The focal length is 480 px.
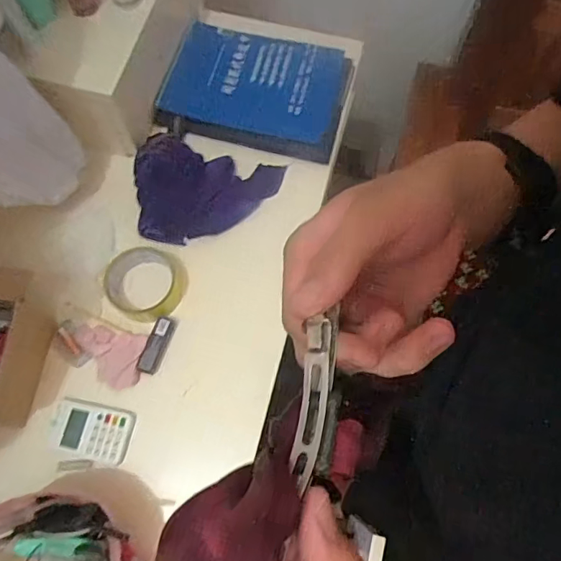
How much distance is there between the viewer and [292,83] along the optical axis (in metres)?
0.669

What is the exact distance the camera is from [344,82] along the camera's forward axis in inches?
26.37

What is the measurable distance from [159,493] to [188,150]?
0.412 meters

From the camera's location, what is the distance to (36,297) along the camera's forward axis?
22.29 inches

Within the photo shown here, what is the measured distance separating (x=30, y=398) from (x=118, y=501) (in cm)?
15.8

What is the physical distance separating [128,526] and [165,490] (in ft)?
0.159

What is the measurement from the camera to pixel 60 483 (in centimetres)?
51.6

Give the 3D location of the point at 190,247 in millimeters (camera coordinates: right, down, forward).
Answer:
(-115, -42, 621)

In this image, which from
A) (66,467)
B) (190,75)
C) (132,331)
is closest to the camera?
(66,467)

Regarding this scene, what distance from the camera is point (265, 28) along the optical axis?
0.738 m

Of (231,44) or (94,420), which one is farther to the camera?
(231,44)

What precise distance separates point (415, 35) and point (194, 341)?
0.607 metres

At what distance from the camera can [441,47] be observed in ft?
2.680

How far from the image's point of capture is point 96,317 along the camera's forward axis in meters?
0.586

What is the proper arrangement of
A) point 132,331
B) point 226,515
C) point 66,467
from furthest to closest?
point 132,331, point 66,467, point 226,515

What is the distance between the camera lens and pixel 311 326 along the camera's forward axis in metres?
0.198

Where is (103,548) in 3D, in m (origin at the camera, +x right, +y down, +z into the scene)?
(-0.161, 0.245, 0.440)

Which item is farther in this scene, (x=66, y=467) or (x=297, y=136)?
(x=297, y=136)

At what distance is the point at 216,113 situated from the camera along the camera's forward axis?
2.127 feet

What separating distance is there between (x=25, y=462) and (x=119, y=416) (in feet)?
0.373

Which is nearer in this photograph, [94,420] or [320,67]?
[94,420]

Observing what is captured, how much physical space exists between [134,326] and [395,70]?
63.8 cm

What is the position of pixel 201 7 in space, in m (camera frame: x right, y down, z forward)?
(-0.115, -0.398, 0.702)
